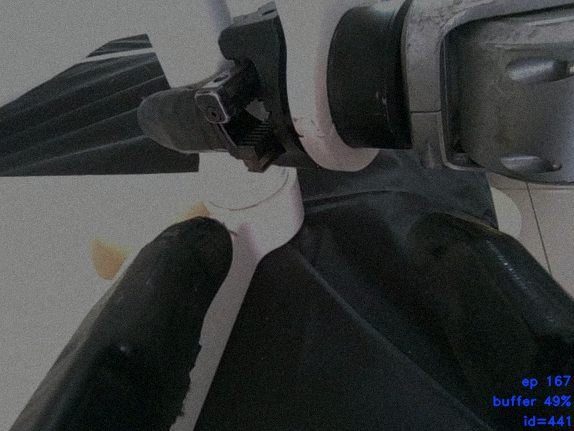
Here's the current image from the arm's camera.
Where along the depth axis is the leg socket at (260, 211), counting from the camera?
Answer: 8.7 inches
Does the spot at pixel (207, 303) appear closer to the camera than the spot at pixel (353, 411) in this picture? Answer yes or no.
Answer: Yes
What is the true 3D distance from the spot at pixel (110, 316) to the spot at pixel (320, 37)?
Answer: 3.3 inches
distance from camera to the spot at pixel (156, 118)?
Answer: 5.9 inches
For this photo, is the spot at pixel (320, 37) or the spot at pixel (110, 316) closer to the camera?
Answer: The spot at pixel (110, 316)
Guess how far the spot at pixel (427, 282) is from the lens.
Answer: 3.5 inches
